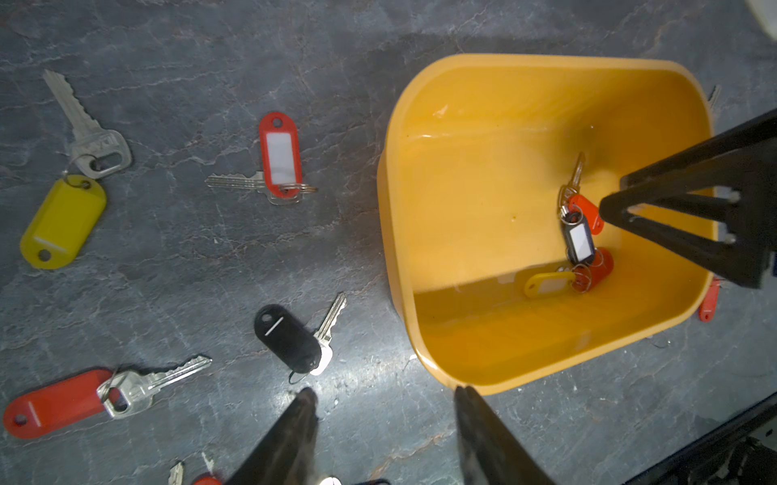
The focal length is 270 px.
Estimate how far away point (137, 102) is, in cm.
14.8
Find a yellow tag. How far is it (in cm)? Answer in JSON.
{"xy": [66, 218], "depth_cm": 13.9}
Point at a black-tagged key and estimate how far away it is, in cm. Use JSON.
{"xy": [279, 329], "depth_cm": 17.2}
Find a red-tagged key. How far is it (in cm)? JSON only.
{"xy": [581, 204], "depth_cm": 23.4}
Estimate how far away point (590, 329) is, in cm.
18.7
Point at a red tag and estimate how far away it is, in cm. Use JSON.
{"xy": [279, 140], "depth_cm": 16.8}
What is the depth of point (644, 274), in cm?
22.7
